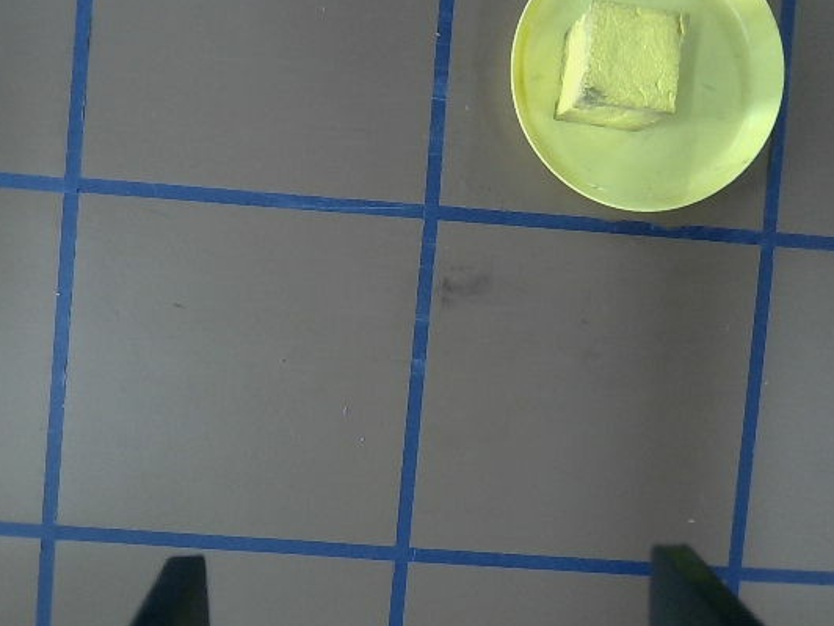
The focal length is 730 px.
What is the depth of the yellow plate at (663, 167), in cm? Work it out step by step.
True span ≈ 18.2 cm
Opposite edges: (511, 71), (783, 71)
Apparent span = 783 − 511 = 272 px
Depth = focal length × true span ÷ apparent span = 730 × 18.2 ÷ 272 = 48.8 cm
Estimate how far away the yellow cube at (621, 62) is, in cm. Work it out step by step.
True span ≈ 7.7 cm
Opposite edges: (613, 128), (629, 5)
Apparent span = √((629 − 613)² + (128 − 5)²) = 124 px
Depth = focal length × true span ÷ apparent span = 730 × 7.7 ÷ 124 = 45.3 cm
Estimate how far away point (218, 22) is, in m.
0.483
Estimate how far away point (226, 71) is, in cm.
48.5
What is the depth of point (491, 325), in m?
0.499
